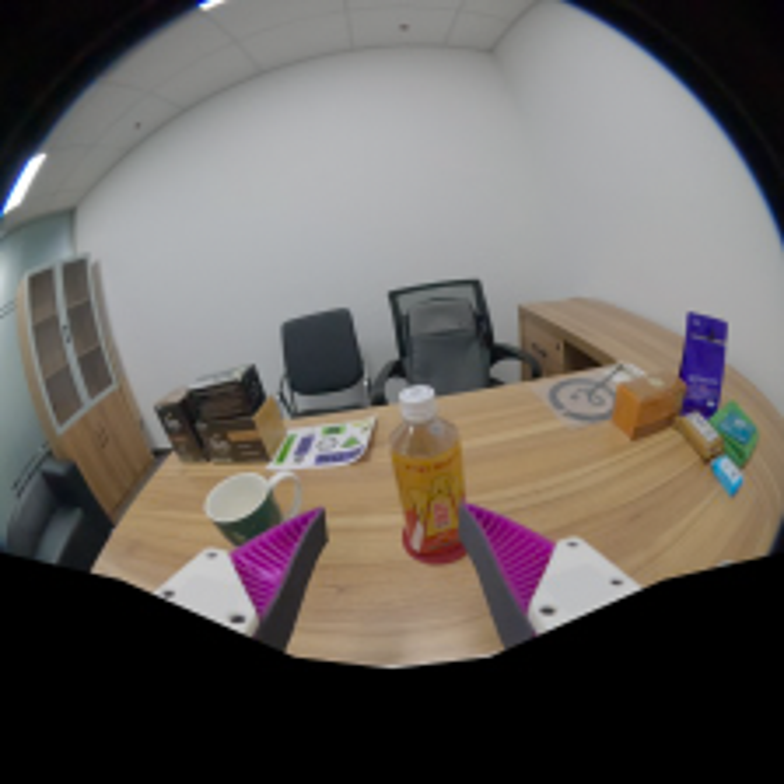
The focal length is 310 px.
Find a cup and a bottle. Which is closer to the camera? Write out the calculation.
Cup: pixel (239, 498), depth ≈ 33.3 cm
Bottle: pixel (425, 446), depth ≈ 23.9 cm
Comparison: 23.9 < 33.3
Closer: bottle
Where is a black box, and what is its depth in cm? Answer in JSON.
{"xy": [232, 393], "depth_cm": 47.0}
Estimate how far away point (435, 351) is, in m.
1.143
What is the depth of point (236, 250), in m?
1.380
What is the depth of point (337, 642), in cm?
21.5
